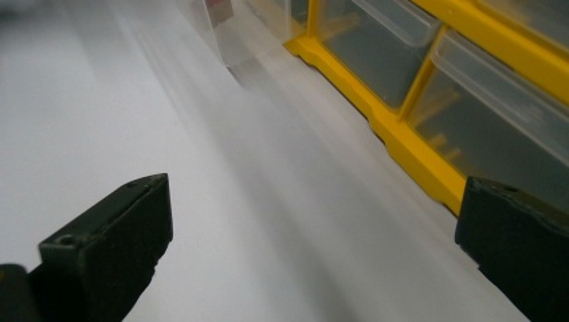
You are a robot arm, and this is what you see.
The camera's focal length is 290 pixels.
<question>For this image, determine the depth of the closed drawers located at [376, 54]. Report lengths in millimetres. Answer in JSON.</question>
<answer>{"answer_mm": 217}</answer>
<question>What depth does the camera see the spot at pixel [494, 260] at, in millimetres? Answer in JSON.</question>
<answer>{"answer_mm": 75}</answer>
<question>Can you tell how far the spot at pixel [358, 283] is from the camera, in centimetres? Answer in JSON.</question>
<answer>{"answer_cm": 19}</answer>
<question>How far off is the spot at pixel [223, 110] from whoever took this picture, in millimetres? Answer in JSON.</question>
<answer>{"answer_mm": 265}</answer>
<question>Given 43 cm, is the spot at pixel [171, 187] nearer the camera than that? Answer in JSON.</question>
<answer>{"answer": true}</answer>
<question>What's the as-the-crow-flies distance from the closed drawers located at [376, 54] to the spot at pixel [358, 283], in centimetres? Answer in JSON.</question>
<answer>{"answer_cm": 16}</answer>
